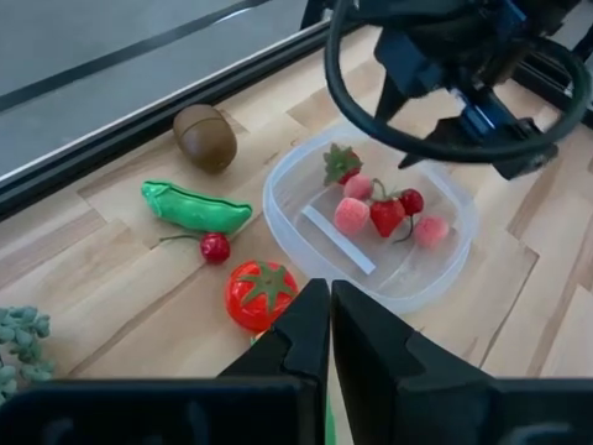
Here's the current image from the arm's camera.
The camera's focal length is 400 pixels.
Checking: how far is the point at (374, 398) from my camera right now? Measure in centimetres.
6.7
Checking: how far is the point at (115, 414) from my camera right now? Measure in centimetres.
3.5
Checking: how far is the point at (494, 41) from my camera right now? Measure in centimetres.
24.2
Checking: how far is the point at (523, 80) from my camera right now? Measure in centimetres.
59.1
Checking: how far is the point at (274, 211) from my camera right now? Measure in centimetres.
31.3
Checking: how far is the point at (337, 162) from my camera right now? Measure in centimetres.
38.4
